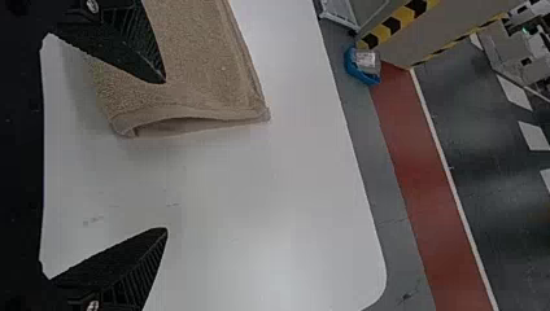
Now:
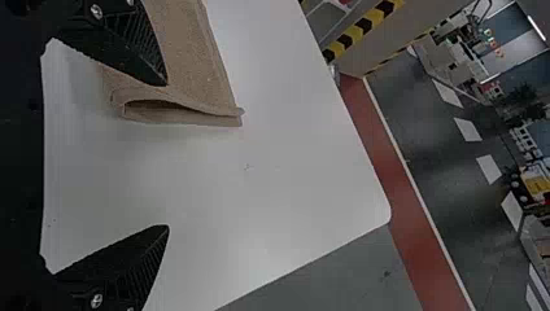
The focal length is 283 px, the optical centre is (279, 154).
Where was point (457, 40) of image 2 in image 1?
[536, 31]
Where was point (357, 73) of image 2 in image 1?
[403, 63]
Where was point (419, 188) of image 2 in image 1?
[461, 200]
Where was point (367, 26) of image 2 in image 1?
[421, 8]
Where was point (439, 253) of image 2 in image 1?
[475, 276]
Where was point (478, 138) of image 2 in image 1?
[546, 146]
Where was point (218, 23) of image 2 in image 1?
out of view
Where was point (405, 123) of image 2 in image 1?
[455, 124]
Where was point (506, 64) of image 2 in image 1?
out of view
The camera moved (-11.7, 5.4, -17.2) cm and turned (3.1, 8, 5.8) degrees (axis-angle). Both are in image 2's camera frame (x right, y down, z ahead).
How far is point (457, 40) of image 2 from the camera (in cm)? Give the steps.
Match in image 1: (536, 31)
Lens distortion: small
Corrected for the turn = (536, 31) rotated by (-3.1, -8, -5.8) degrees = (456, 40)
Disparity in x = 456 - 457 = -1 px, too small to triangulate
Depth ~ 720.1 cm
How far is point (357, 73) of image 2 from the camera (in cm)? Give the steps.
Match in image 1: (403, 63)
Lens distortion: small
Corrected for the turn = (403, 63) rotated by (-3.1, -8, -5.8) degrees = (349, 74)
Disparity in x = 349 - 357 = -8 px, too small to triangulate
Depth ~ 294.2 cm
